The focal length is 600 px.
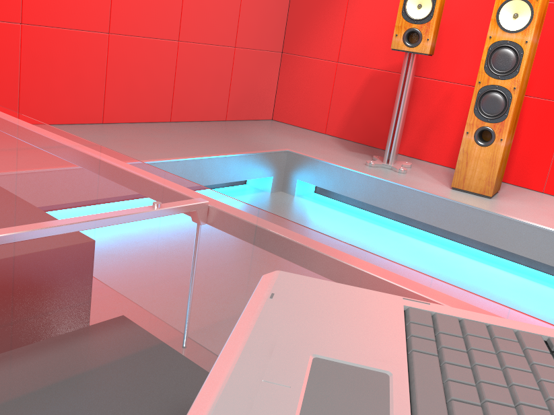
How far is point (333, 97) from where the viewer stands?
163 inches

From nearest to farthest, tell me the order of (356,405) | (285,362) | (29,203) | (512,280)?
1. (356,405)
2. (285,362)
3. (29,203)
4. (512,280)

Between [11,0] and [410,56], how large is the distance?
206cm

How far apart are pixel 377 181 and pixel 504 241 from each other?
0.70 m

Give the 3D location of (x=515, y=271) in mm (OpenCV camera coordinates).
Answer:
(1098, 294, 2770)

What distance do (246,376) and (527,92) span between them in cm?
339

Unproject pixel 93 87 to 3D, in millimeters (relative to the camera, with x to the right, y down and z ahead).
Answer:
(-1012, -663, 3260)

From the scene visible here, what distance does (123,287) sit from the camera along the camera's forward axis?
452 millimetres

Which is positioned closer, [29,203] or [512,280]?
[29,203]

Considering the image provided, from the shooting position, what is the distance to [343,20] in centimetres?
401

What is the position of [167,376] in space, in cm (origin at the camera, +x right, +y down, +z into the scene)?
(-6, 10, 35)

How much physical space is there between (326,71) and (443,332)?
3873 millimetres

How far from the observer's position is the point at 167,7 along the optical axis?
3.48 meters

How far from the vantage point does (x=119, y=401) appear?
0.32 m

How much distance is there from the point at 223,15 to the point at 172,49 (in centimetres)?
47

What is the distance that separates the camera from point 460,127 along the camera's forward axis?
3.59 meters

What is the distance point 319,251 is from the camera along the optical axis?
0.59m

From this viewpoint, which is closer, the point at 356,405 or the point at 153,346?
the point at 356,405

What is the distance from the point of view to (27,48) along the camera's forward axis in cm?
291

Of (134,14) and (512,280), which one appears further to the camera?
(134,14)

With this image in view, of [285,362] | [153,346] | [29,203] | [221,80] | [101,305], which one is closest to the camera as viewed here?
[285,362]

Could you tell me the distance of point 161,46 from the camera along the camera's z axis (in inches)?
139

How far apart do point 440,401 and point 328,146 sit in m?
3.48
